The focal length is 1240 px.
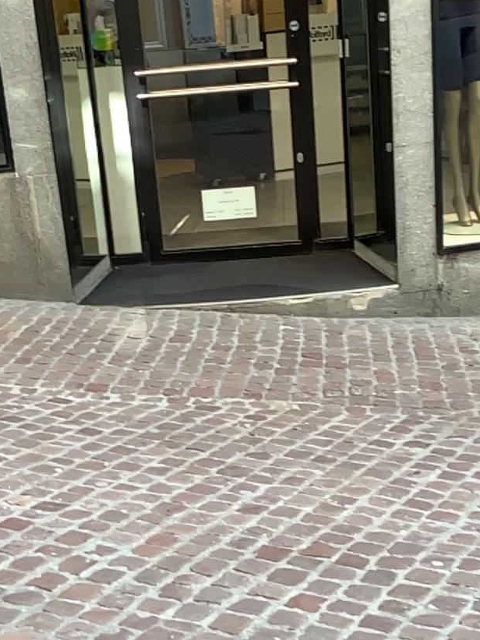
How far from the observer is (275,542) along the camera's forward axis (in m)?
3.49

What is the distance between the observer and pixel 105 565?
10.9 feet

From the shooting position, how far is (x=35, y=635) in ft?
9.55

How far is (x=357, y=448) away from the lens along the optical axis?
14.2ft
